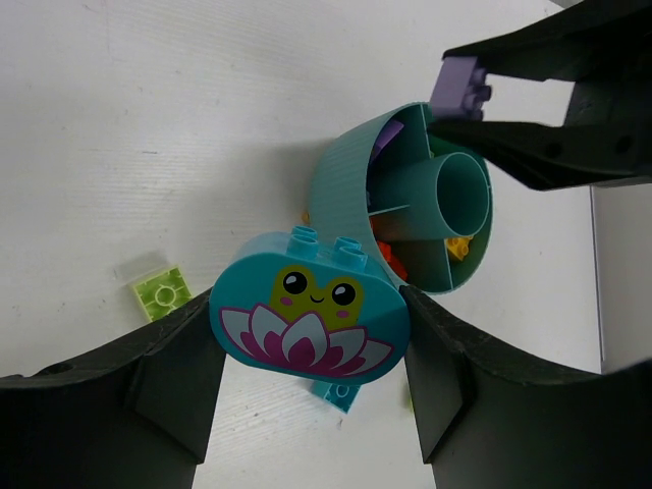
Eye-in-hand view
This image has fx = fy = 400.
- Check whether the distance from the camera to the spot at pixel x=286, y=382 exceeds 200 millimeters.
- yep
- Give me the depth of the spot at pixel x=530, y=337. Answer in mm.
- It's 556 millimeters away.
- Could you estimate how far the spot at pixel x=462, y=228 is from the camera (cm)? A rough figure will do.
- It's 31 centimeters away.
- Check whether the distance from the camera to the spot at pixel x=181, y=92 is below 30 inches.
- yep
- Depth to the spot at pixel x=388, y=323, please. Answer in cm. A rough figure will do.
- The spot at pixel x=388, y=323 sits about 12 centimeters away.
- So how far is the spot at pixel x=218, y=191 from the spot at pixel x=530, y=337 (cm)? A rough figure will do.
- My estimate is 48 centimeters.
